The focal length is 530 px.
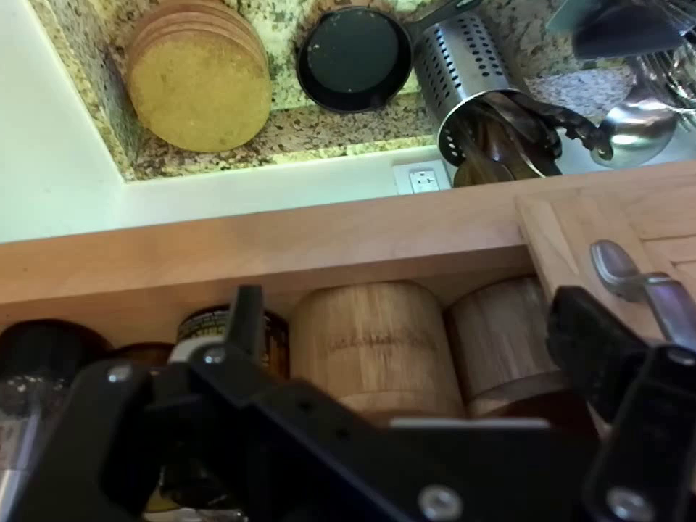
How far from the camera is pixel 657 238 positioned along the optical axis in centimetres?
22.6

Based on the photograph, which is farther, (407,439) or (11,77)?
(11,77)

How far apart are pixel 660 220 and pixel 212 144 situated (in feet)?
2.021

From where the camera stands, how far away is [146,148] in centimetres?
74.9

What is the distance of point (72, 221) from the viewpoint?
587 millimetres

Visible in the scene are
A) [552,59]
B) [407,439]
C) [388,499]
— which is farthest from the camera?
[552,59]

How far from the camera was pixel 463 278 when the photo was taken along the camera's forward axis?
28.1cm

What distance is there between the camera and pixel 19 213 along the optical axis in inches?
19.23

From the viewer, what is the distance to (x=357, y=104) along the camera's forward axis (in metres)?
0.775

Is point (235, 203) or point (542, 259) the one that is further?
point (235, 203)

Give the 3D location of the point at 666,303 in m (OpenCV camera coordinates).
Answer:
(0.104, 0.014, 0.182)

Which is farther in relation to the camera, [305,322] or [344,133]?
[344,133]

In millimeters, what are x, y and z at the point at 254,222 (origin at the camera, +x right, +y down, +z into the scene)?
(-49, -20, 276)

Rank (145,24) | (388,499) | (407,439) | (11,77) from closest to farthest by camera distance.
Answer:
1. (388,499)
2. (407,439)
3. (11,77)
4. (145,24)

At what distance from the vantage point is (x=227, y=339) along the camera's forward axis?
0.411ft

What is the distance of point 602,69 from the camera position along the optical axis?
2.601ft

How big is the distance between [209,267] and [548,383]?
0.555 ft

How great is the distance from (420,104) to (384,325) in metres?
0.590

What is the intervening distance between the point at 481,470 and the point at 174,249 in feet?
0.717

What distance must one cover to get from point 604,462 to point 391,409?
160 mm

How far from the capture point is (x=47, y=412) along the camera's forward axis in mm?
246

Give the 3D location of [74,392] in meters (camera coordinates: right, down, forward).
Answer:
(-0.052, 0.025, 0.098)

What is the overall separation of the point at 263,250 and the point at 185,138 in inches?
20.38
